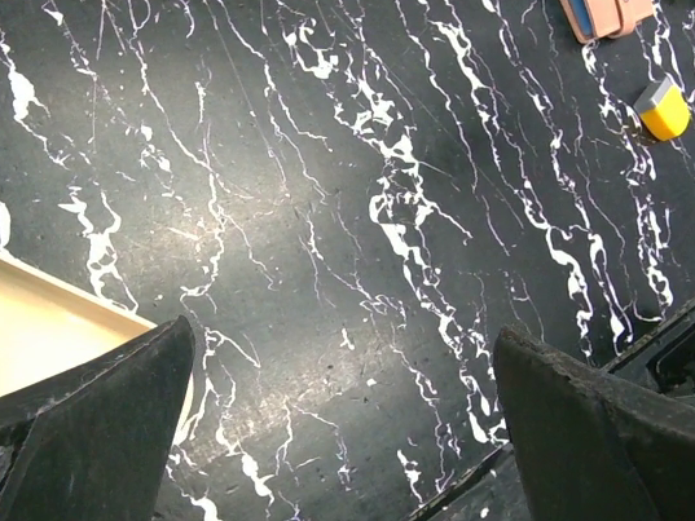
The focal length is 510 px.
Q: The point at (x=426, y=180) — depth?
A: 392 millimeters
Q: Please report the distance between the lens and the point at (x=280, y=307).
A: 331 millimeters
Q: camera to the point at (x=289, y=239) distance pls
A: 340 millimeters
Q: Work out how far the point at (x=489, y=392) is from the camera's viewpoint.
A: 390 millimeters
Q: Is the point at (x=31, y=376) nearer to the camera than the point at (x=506, y=391), or the other way round?
A: the point at (x=506, y=391)
